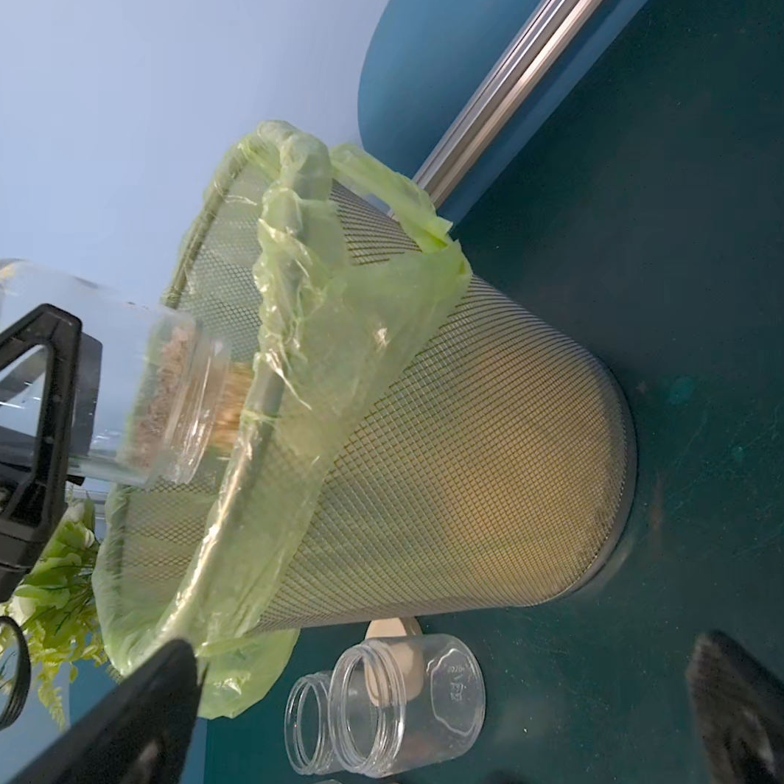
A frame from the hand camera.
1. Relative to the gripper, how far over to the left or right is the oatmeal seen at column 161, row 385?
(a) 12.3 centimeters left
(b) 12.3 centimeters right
(a)
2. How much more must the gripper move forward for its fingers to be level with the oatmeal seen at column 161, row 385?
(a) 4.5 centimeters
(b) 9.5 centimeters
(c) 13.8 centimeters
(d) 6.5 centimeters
(c)
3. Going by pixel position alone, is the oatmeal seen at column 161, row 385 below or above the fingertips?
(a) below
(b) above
(b)
